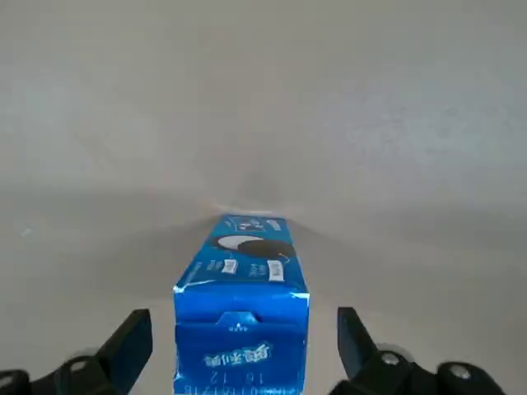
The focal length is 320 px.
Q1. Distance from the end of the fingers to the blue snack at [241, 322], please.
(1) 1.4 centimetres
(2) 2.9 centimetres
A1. 1

